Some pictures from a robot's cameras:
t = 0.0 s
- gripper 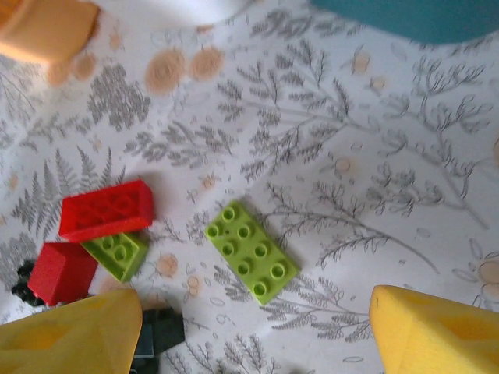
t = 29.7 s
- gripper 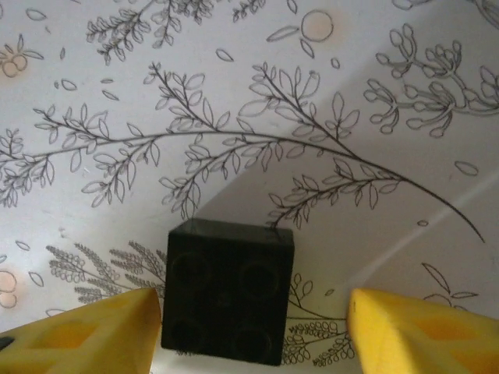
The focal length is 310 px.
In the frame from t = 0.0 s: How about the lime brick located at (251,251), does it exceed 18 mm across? Yes.
